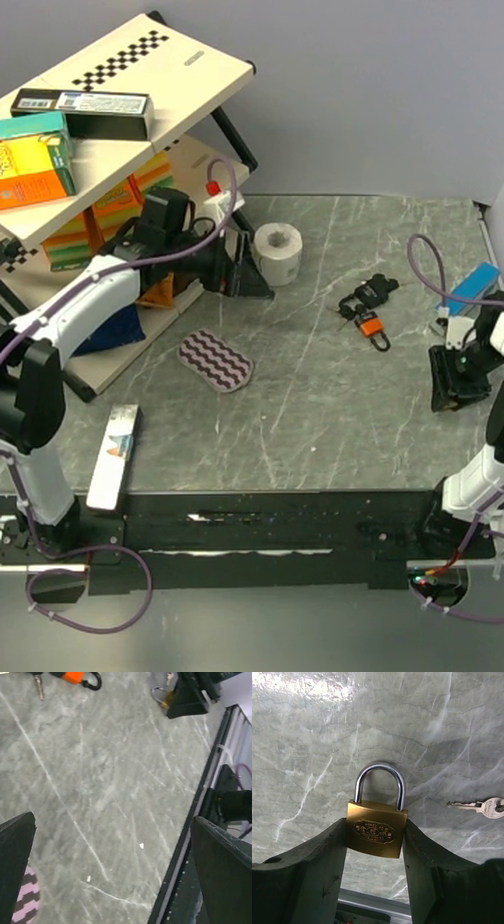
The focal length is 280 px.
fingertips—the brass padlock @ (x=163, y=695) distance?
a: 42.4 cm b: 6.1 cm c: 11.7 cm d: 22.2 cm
a
